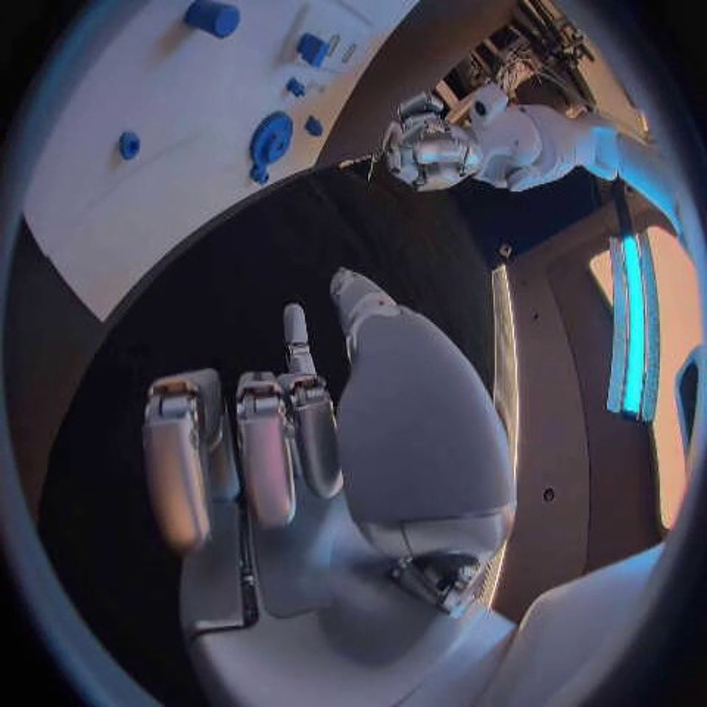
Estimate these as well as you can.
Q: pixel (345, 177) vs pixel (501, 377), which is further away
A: Pixel (501, 377).
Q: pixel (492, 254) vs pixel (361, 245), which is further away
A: Pixel (492, 254).
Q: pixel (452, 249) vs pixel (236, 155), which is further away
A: Pixel (452, 249).
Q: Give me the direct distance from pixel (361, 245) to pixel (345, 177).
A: About 38.7 cm.
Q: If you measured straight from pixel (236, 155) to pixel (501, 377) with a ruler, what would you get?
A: About 193.7 cm.
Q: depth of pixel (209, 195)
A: About 17.1 cm.
